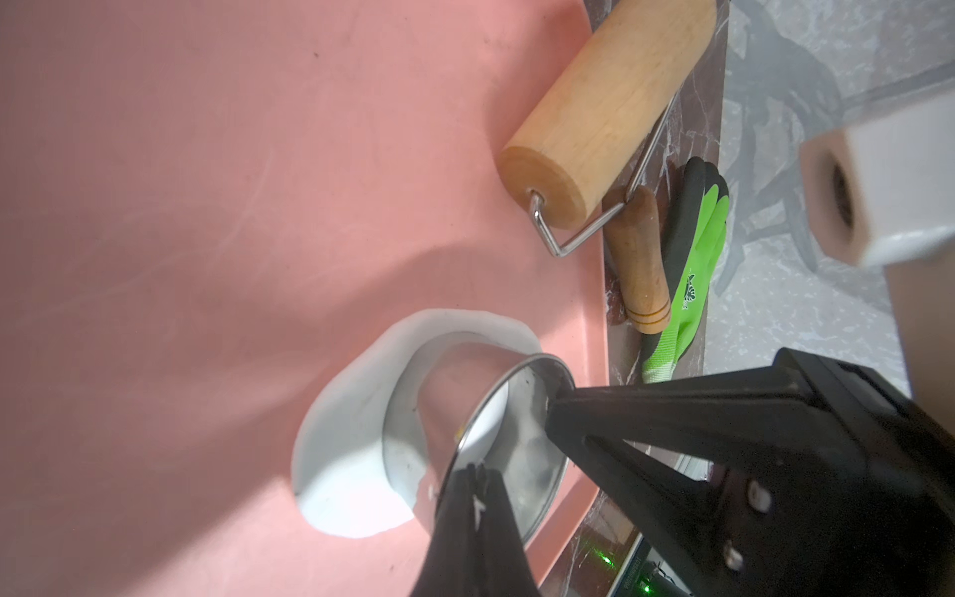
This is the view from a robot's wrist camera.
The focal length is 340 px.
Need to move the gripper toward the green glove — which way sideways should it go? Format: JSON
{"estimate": "right"}
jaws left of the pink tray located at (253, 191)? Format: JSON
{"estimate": false}
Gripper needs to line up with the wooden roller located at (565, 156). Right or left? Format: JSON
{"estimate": "right"}
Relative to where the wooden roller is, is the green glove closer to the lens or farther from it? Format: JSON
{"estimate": "farther"}
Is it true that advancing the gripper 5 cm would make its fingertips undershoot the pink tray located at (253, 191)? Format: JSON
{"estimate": false}
